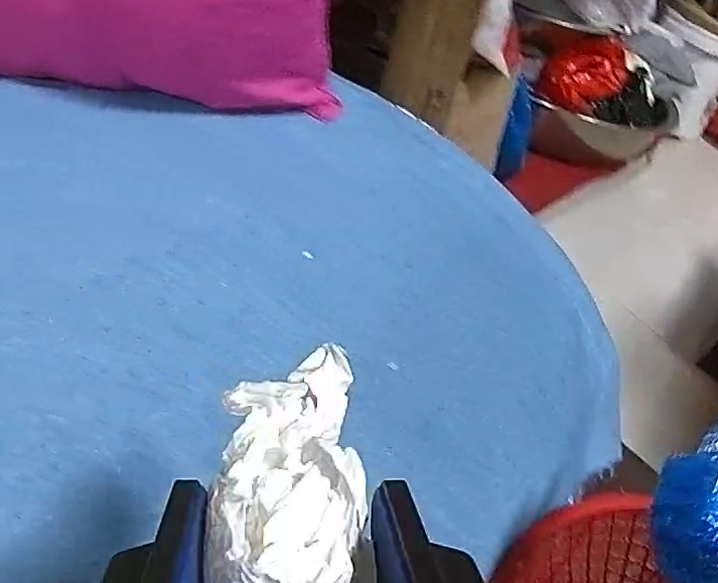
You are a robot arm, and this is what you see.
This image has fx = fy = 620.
**Question:** Find the distance between the white crumpled bag at (x=290, y=537) and the spot at pixel (x=178, y=325). (Unit: m) Round it. Tell me briefly.
**Answer:** About 0.20 metres.

**Question:** Find the distance between the spot at pixel (x=151, y=230) and the spot at pixel (x=431, y=260). (Unit: m) Round it. Tell me briefly.
**Answer:** About 0.16 metres.

**Question:** Find the distance between the spot at pixel (x=381, y=83) and the bed at (x=84, y=295). (Unit: m) Round it. Tell me briefly.
**Answer:** About 0.48 metres.

**Question:** Find the distance between the spot at pixel (x=288, y=559) and the spot at pixel (x=572, y=455). (Unit: m) Round it. Tell me briefly.
**Answer:** About 0.31 metres.

**Question:** Estimate the camera's range to the bed at (x=84, y=295). (Unit: m) Round it. Tell me briefly.
**Answer:** 0.29 metres from the camera.

